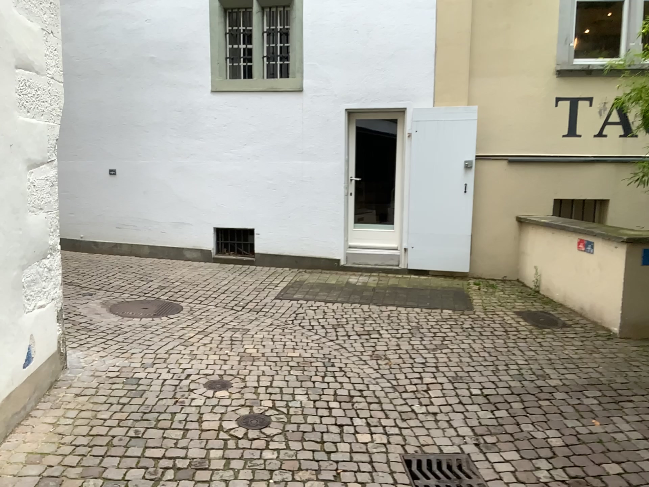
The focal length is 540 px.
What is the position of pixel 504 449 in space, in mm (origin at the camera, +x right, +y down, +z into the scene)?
(1054, 1167, 3076)

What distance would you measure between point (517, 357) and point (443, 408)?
4.02 ft

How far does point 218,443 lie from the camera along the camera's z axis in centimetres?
300

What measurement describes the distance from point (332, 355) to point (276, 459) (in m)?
1.67

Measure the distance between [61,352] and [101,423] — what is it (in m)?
0.98

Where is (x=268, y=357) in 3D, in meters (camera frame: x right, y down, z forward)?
(-0.41, 0.92, 4.38)

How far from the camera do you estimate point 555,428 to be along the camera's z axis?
3297 mm

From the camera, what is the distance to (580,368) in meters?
4.25

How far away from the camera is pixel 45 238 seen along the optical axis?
3.54 metres

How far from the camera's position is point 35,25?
333 centimetres

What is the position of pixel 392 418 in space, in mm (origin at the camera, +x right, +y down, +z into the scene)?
(467, 1105, 3420)

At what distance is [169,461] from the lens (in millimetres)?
2801

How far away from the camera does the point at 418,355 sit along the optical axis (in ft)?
14.9

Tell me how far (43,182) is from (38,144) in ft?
0.79

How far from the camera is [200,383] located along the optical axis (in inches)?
150

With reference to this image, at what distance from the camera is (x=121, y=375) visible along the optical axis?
385 centimetres
